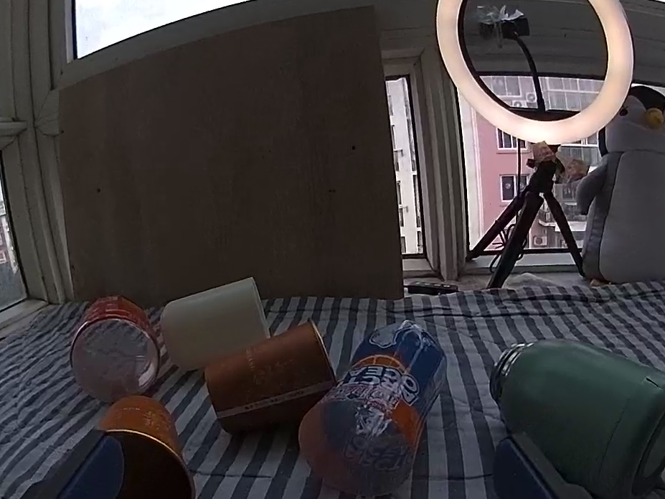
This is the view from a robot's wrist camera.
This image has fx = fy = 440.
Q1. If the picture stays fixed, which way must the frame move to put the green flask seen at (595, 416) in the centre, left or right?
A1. right

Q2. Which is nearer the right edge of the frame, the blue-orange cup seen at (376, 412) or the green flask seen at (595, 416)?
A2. the green flask

